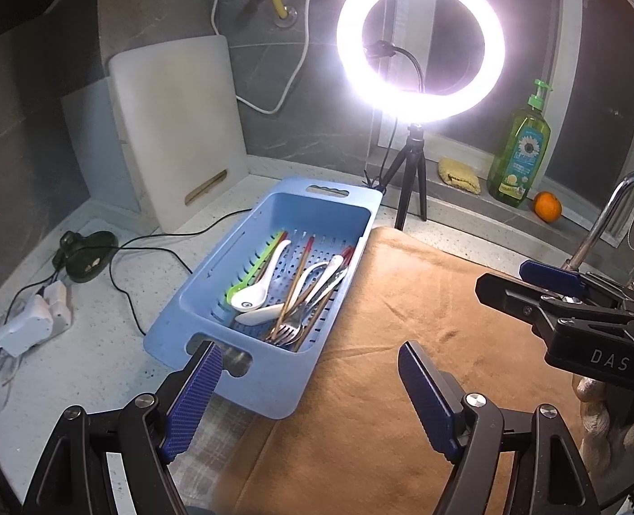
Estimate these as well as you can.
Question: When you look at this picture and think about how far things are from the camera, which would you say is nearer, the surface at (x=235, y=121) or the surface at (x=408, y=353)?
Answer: The surface at (x=408, y=353).

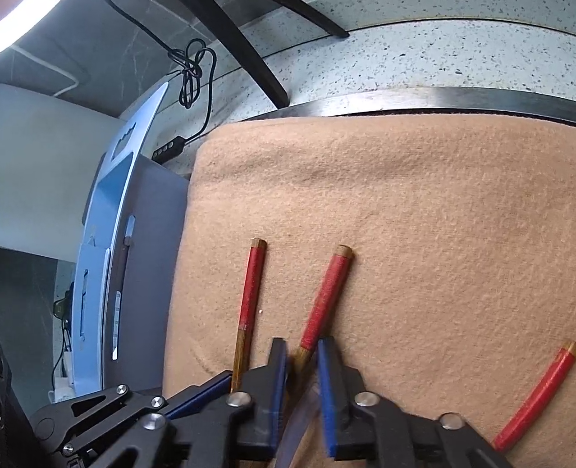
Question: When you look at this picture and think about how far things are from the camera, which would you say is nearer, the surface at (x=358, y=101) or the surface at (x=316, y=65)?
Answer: The surface at (x=358, y=101).

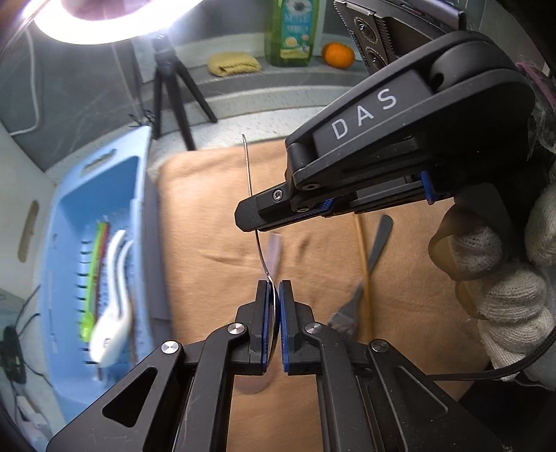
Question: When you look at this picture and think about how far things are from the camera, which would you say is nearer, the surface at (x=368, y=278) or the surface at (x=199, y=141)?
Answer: The surface at (x=368, y=278).

